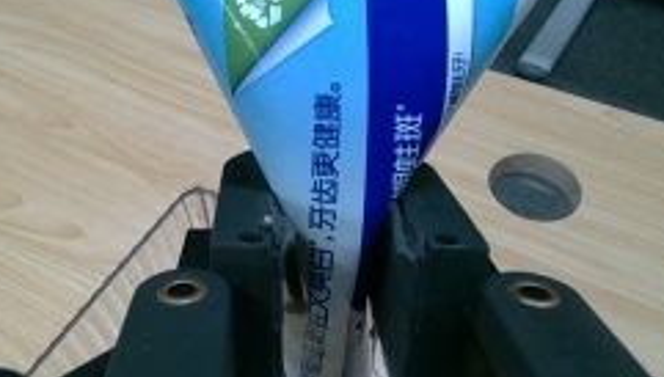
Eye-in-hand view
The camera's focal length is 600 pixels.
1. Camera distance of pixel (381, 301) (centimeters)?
Approximately 8.9 cm.
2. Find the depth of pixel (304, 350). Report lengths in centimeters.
About 9.3 cm from the camera.
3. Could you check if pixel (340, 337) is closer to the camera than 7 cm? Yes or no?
No
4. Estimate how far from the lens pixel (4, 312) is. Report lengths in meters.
I'd estimate 0.292 m.
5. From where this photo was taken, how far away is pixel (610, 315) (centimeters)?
Looks like 29.8 cm.
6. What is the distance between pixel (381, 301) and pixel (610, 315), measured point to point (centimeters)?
roughly 24.6 cm
